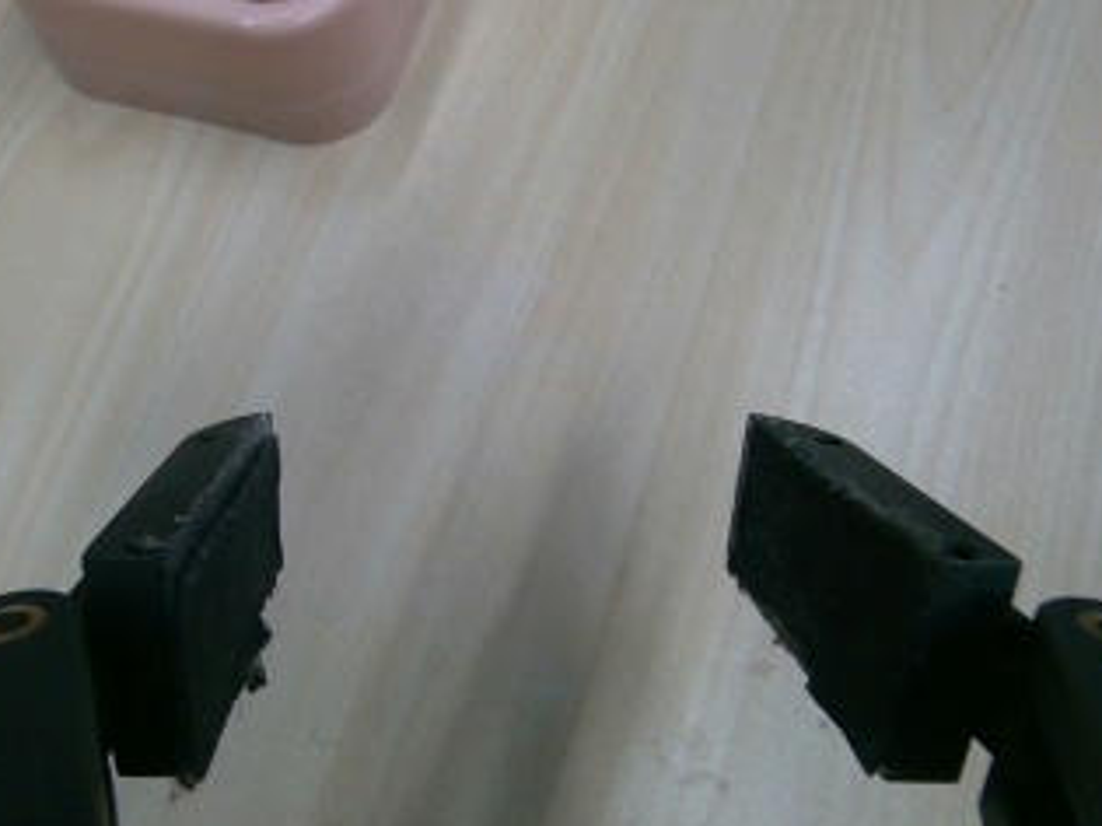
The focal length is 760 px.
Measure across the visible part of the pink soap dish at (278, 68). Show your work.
Actual size ≈ 7.6 cm
Edge pixels: (61, 71), (400, 71)
Size in the image = 400 − 61 = 339 px
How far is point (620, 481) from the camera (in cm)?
15.0
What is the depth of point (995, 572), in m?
0.07
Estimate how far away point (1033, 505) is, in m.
0.14
